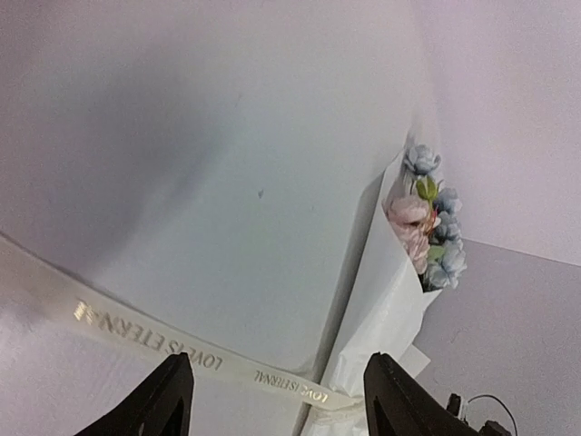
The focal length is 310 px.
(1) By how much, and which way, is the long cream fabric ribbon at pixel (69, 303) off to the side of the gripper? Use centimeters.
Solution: 9.8cm to the left
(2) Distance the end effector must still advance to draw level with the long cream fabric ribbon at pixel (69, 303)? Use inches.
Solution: roughly 0.9in
